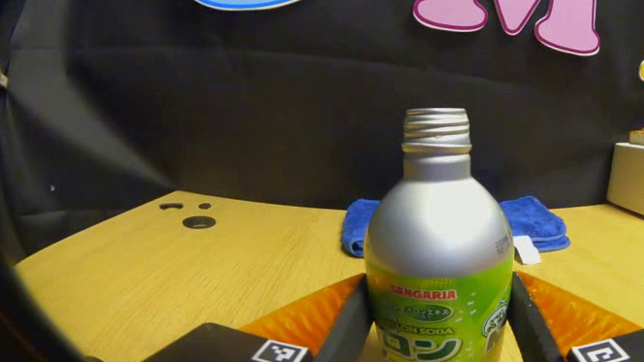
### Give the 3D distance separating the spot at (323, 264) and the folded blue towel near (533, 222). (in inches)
11.7 inches

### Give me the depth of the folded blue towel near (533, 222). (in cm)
37.1 centimeters

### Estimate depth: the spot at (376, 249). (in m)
0.107 meters

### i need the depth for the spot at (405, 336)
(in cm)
10.5 centimeters

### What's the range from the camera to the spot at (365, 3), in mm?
380 millimeters

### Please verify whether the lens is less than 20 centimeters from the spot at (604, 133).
no

